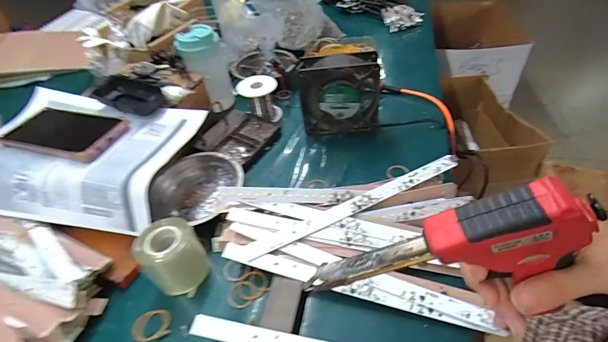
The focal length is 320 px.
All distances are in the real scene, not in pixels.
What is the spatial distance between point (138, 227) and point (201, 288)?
0.342 ft

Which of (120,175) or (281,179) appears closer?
(120,175)

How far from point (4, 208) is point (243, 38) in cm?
54.9

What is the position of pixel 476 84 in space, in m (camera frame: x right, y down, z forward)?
(0.571, -0.288, 1.070)

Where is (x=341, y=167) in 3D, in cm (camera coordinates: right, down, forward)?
(5.5, -0.5, 47.5)

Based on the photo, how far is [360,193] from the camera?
15.53 inches

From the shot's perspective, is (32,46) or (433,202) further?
(32,46)

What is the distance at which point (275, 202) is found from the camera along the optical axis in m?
0.393

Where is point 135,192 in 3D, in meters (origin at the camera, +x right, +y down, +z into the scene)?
(-0.191, 0.025, 0.365)

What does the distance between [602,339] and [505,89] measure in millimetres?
1269

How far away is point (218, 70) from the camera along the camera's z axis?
583mm

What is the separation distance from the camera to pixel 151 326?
0.336 m

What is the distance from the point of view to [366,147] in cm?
50.3

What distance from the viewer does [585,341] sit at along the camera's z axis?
11.54 inches

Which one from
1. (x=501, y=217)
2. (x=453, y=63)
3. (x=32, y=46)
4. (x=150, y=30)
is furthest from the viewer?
(x=453, y=63)

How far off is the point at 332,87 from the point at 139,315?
1.232 feet

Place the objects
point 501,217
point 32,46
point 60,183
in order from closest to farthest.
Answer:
1. point 501,217
2. point 60,183
3. point 32,46

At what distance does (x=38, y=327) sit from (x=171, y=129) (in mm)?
251

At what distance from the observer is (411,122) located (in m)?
0.511

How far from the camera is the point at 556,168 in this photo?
27.78 inches

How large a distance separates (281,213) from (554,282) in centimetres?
26.1

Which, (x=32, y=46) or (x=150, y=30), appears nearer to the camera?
(x=150, y=30)

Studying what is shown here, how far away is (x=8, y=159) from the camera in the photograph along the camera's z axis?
16.53 inches
